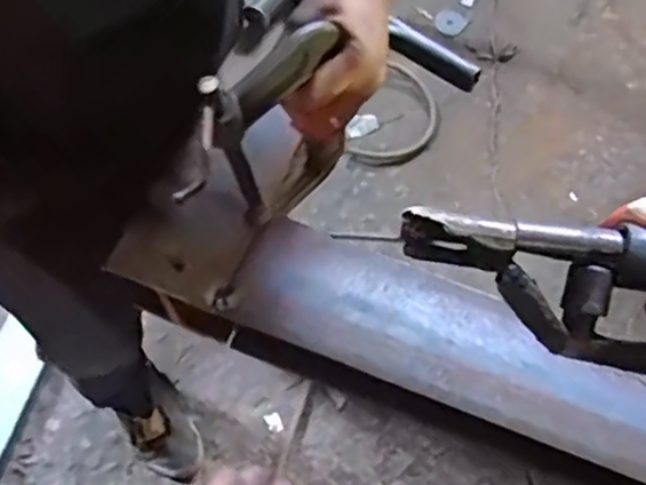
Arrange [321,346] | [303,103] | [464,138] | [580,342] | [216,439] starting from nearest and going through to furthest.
[580,342] < [303,103] < [321,346] < [216,439] < [464,138]

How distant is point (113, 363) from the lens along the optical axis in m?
0.908

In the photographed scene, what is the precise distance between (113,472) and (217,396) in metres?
0.217

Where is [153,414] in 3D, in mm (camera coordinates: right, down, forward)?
(-288, 294, 1269)

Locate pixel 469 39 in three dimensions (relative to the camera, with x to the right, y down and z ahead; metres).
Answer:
(0.363, -0.503, 1.796)

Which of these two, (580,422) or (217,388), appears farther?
(217,388)

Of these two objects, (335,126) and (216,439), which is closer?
(335,126)

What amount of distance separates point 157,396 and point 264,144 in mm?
685

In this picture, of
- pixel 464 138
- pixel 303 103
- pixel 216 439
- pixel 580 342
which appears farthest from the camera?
pixel 464 138

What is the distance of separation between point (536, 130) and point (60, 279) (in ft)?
3.914

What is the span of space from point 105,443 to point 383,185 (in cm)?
74.7

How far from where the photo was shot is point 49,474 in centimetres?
129.8

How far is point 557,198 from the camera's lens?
60.22 inches

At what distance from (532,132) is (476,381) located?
3.776 ft

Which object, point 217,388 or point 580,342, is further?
point 217,388

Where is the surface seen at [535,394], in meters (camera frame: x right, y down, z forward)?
(0.168, 0.120, 0.570)

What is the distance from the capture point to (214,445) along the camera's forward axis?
1.316 metres

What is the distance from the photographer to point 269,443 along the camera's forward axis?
133.1 cm

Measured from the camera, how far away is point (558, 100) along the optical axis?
1.636 metres

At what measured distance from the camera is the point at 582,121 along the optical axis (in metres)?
1.620

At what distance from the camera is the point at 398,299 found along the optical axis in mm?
611

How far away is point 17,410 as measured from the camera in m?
1.315

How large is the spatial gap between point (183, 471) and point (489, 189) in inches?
32.17
